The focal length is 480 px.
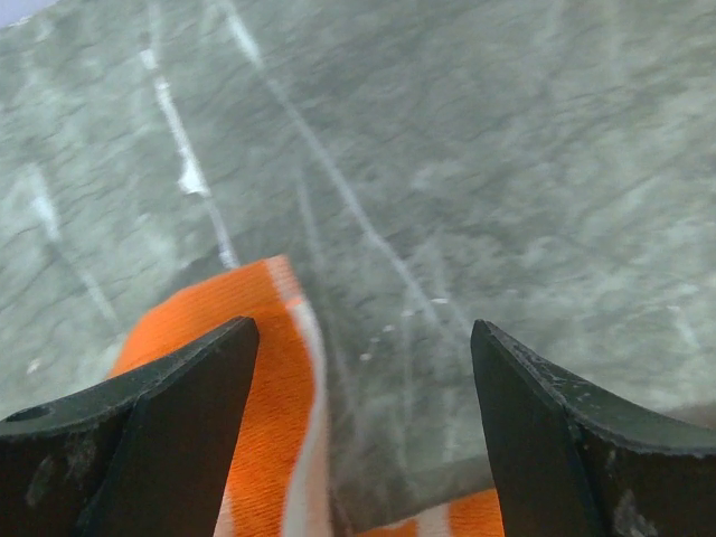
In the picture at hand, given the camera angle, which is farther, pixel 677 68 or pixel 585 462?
pixel 677 68

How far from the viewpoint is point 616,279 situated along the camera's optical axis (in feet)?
0.55

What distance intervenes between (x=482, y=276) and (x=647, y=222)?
62 millimetres

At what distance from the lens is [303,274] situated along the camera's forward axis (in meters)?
0.18

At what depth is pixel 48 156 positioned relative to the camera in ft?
0.63

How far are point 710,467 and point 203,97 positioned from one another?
7.51 inches

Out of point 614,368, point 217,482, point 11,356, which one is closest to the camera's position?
point 217,482

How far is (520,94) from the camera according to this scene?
0.577 ft

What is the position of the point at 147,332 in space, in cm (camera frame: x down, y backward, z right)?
(2.1, -16.1, -6.9)

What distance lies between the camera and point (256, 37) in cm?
18.8

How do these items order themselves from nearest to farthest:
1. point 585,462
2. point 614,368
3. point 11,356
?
point 585,462 < point 614,368 < point 11,356

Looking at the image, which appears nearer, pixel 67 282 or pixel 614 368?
pixel 614 368

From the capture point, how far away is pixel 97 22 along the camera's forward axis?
194 mm

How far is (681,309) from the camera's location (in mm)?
163

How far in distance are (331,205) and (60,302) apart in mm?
108

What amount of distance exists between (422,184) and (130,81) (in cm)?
12.0

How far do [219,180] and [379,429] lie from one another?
108mm

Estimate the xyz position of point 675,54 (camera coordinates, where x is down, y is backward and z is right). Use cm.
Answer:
(-7.9, -17.2, 11.8)

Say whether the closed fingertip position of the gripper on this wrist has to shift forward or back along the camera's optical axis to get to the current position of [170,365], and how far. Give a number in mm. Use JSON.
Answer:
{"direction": "back", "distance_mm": 45}

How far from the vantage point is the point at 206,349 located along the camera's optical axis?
11.4cm

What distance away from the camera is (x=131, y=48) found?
19.2 centimetres

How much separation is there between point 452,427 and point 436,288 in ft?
0.16

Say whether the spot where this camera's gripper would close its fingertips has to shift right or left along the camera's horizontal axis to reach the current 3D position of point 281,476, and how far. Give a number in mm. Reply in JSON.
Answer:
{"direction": "left", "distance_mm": 25}

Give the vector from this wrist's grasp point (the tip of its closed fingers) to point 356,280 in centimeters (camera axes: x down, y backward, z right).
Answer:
(-1.4, -2.6, -0.2)

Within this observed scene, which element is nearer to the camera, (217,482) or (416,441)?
(217,482)

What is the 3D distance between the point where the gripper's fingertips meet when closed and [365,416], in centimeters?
4.0

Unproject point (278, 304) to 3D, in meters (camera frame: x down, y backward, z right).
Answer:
(0.011, -0.154, -0.025)
